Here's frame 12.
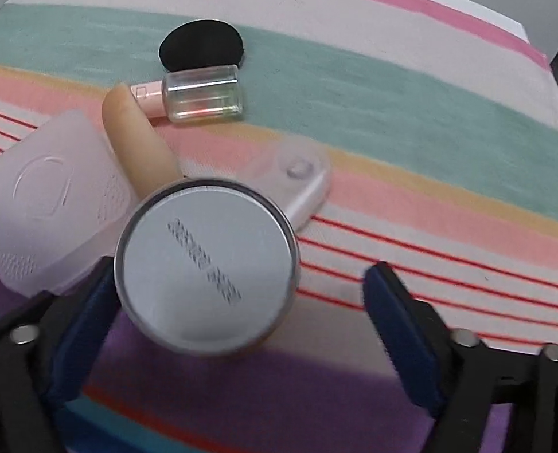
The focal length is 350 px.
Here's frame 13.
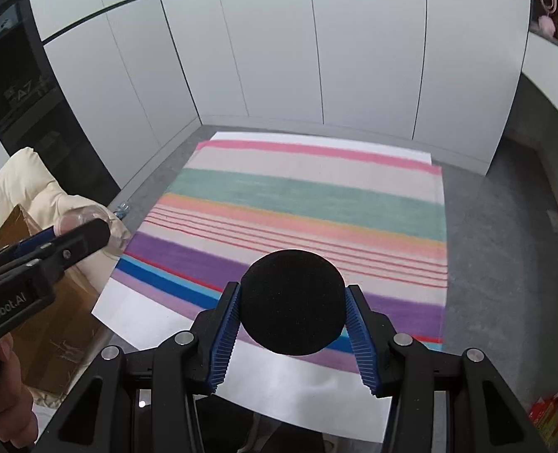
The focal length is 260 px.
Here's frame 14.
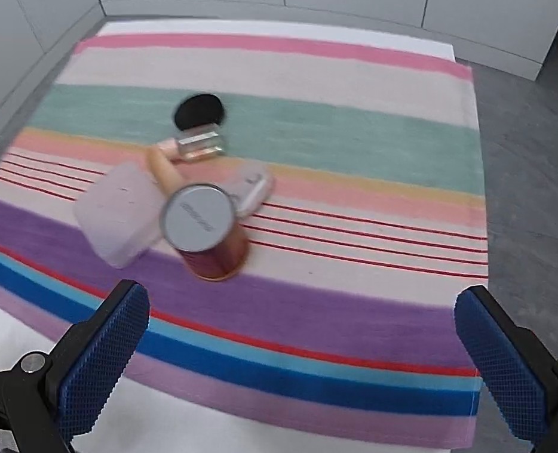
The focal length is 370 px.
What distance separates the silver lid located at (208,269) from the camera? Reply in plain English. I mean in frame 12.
It's roughly 10.3 cm from the lens.
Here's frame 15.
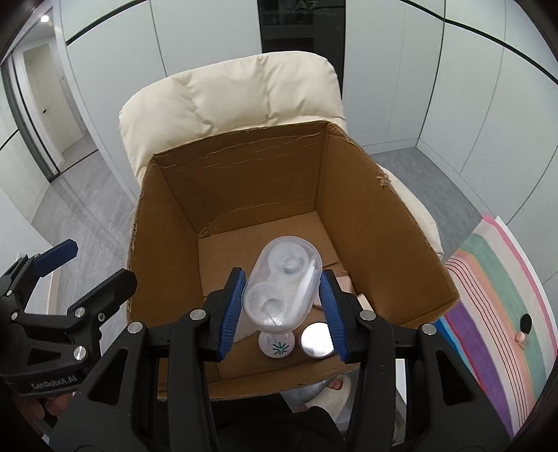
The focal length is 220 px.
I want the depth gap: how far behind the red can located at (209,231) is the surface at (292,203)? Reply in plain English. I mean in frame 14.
Around 7.1 cm, I think.
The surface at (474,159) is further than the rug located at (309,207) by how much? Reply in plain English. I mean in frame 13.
About 53.0 cm further away.
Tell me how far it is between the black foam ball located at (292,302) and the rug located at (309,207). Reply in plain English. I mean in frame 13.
They're about 34.0 cm apart.
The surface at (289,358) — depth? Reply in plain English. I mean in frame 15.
Roughly 28.4 cm.
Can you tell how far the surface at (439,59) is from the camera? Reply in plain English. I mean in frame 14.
39.2 cm from the camera.
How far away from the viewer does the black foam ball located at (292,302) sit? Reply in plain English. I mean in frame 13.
Looks like 11.0 cm.
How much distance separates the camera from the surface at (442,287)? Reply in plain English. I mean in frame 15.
14.7 cm from the camera.
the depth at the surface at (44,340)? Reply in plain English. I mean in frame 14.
27.8 cm, roughly.
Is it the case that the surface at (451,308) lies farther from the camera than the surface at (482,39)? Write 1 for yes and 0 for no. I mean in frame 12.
0
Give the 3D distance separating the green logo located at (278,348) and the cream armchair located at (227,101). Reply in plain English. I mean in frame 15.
Somewhere around 48.3 cm.
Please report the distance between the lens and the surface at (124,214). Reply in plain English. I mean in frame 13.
Roughly 123.0 cm from the viewpoint.
